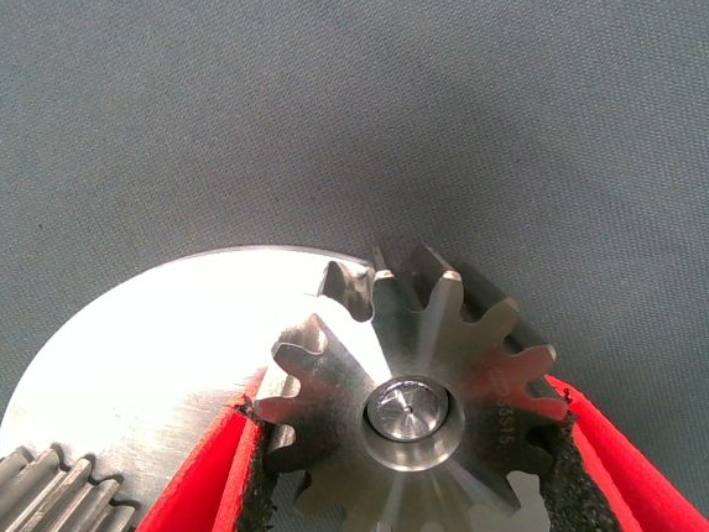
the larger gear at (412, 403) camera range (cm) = 8
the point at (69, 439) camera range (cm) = 11
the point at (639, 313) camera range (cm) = 11
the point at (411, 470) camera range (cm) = 8
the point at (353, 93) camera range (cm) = 10
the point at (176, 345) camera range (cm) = 10
